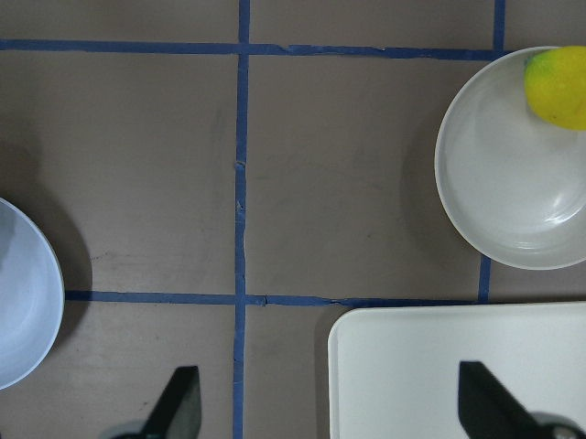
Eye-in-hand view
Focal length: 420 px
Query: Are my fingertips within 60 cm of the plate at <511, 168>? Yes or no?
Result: Yes
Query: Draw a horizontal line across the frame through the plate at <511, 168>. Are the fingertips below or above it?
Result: Below
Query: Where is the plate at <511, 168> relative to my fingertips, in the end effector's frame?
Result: 19.4 cm to the right, 8.4 cm up, 25.2 cm forward
